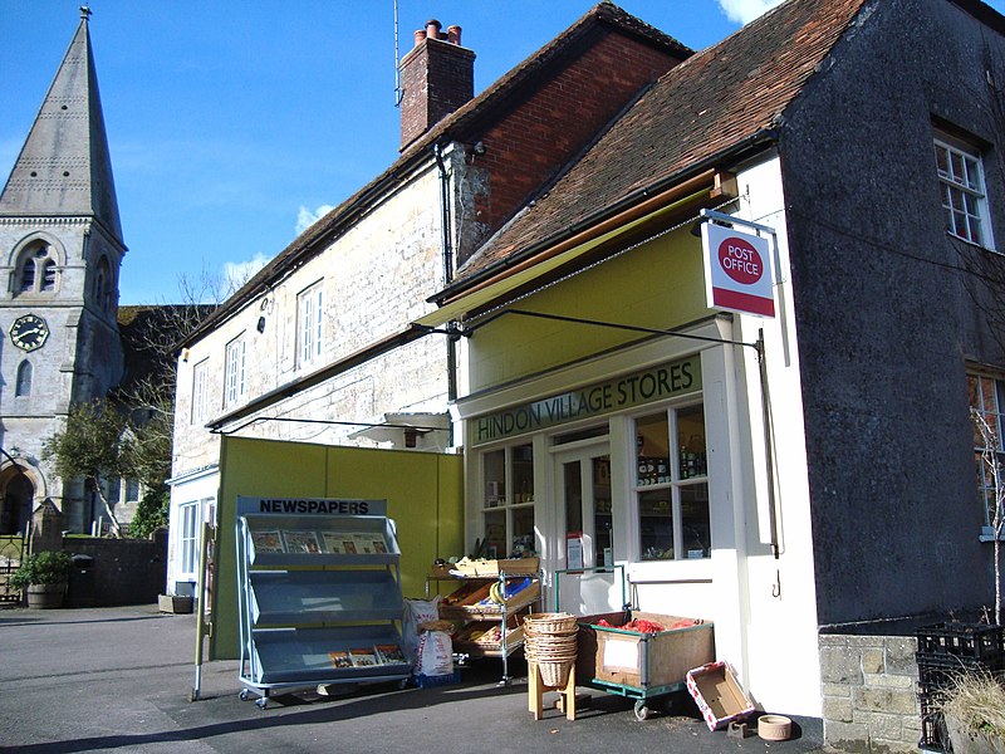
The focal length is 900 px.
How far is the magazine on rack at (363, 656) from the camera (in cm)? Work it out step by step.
Opposite edges: (348, 657), (378, 657)
Real size ≈ 28.8 cm
Apparent size = 378 − 348 = 30 px
Depth = focal length × real size ÷ apparent size = 900 × 28.8 ÷ 30 = 864.0 cm
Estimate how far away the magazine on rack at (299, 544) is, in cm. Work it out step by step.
Opposite edges: (284, 542), (318, 542)
Real size ≈ 34.8 cm
Apparent size = 318 − 284 = 34 px
Depth = focal length × real size ÷ apparent size = 900 × 34.8 ÷ 34 = 921.2 cm
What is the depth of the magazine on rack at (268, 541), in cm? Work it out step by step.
Opposite edges: (252, 542), (282, 542)
Real size ≈ 29.2 cm
Apparent size = 282 − 252 = 30 px
Depth = focal length × real size ÷ apparent size = 900 × 29.2 ÷ 30 = 876.0 cm
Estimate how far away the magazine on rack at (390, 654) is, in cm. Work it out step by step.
Opposite edges: (376, 655), (404, 653)
Real size ≈ 27.6 cm
Apparent size = √((404 − 376)² + (655 − 653)²) = 28 px
Depth = focal length × real size ÷ apparent size = 900 × 27.6 ÷ 28 = 887.1 cm
